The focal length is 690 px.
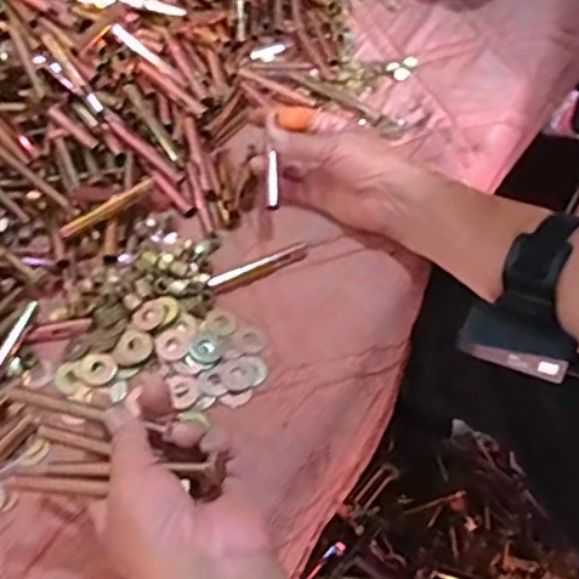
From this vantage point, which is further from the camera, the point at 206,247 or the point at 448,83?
the point at 448,83

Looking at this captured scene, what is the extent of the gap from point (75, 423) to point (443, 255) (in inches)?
11.15

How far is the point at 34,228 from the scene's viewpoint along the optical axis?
55.3 cm

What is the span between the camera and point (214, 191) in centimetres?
57.2

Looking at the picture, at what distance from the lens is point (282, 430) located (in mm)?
459

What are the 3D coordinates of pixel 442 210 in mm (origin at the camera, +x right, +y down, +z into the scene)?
(109, -57, 504)

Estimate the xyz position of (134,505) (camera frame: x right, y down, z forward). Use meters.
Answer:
(-0.073, 0.101, 0.322)

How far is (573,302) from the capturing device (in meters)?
0.45

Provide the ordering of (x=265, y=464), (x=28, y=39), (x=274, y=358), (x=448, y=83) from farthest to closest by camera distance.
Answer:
(x=448, y=83), (x=28, y=39), (x=274, y=358), (x=265, y=464)

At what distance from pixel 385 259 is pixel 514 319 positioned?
11.7 cm

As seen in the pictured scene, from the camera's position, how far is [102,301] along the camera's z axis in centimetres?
50.5

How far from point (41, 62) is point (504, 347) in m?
0.44

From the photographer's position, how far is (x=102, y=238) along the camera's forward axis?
1.785 ft

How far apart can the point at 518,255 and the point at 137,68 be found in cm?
37.7

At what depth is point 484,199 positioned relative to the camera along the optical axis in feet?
1.63

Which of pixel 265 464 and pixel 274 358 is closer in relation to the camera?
pixel 265 464

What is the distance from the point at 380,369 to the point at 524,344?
10.5 centimetres

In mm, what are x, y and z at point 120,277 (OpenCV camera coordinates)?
(-128, -9, 517)

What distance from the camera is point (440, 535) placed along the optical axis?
0.74 m

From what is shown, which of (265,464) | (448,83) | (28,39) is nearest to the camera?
(265,464)

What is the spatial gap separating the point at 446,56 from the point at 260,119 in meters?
0.23

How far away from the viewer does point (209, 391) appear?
1.564ft

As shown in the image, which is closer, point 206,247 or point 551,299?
point 551,299
